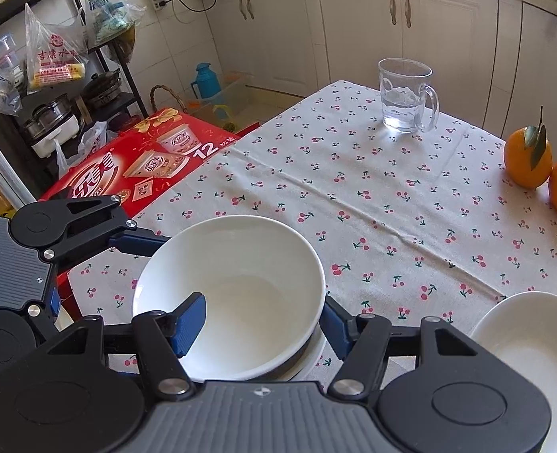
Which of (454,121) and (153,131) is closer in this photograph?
(454,121)

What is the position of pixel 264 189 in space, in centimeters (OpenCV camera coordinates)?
(-1.7, -4.4, 35.5)

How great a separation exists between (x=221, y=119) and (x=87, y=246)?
1367 millimetres

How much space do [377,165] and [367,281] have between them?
0.552ft

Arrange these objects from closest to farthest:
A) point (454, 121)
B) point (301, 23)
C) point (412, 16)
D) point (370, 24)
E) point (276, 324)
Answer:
point (276, 324) → point (454, 121) → point (412, 16) → point (370, 24) → point (301, 23)

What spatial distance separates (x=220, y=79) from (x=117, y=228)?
5.786 feet

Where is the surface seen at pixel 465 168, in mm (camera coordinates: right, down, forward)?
(253, -78, 337)

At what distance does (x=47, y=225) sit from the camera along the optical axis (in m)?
0.15

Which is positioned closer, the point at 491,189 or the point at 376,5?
the point at 491,189

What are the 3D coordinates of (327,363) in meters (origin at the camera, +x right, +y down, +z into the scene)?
(0.040, 0.108, 0.215)

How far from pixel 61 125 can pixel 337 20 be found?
1.22m

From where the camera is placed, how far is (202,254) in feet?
0.59

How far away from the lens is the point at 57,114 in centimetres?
89.8

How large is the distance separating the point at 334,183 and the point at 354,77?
1.08 meters

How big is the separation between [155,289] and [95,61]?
1611 mm

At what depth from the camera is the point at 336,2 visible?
95.7 centimetres

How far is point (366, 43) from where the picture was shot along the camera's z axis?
1.02 metres

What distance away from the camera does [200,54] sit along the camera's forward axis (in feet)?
5.22

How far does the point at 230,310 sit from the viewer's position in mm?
173

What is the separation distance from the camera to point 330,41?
3.698 feet

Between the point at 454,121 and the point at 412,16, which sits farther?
the point at 412,16

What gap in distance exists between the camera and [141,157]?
52.4cm

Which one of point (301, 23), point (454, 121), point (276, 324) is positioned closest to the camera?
point (276, 324)
